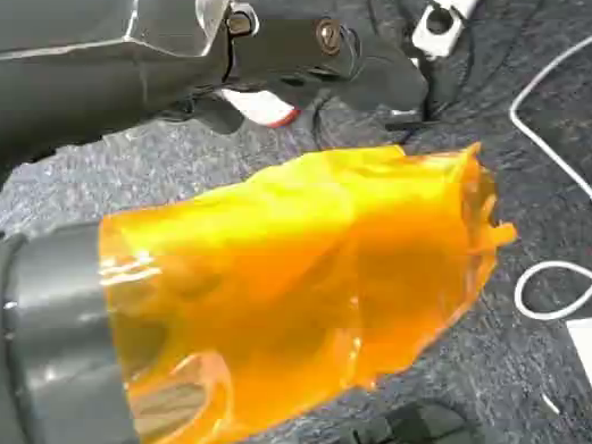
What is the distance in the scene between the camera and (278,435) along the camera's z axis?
621 mm

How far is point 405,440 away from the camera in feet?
1.805

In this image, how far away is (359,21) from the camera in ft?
2.268

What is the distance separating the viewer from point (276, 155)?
70.6 centimetres
